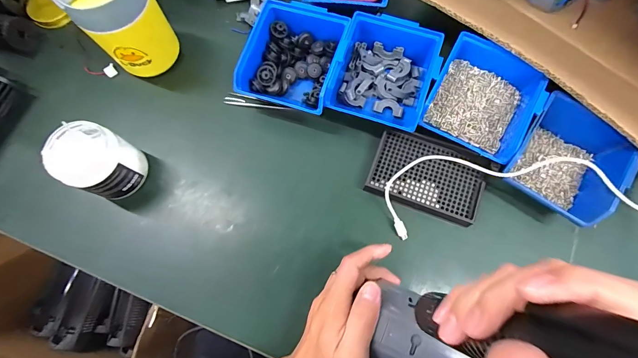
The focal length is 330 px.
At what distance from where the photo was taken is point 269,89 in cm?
43.9

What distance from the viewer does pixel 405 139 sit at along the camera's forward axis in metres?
0.42

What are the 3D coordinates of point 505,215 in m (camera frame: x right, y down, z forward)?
(0.227, 0.044, 0.394)

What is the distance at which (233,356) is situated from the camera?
0.48 metres

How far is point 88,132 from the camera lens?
1.314 feet

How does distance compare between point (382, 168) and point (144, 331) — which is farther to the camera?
point (144, 331)

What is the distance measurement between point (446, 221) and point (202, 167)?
330 millimetres

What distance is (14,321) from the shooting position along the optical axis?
942 mm

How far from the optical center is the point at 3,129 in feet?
1.49

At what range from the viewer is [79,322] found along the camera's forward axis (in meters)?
0.90

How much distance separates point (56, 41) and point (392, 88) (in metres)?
0.55

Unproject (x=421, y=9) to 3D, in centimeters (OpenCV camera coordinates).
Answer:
(15.2, -25.1, 48.4)

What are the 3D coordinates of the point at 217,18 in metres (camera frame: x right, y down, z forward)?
(-0.159, -0.252, 0.514)

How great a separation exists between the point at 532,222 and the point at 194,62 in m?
0.53

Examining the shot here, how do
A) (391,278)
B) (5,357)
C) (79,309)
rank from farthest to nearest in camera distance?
1. (79,309)
2. (5,357)
3. (391,278)

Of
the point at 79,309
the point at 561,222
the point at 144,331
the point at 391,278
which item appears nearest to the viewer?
the point at 391,278

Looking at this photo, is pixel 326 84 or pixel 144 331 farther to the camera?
pixel 144 331

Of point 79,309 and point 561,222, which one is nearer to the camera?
point 561,222

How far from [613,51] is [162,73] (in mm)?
626

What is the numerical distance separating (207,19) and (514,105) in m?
0.46

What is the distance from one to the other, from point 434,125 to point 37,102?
553mm

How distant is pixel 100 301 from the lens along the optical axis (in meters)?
0.92

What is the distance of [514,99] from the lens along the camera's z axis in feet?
1.37
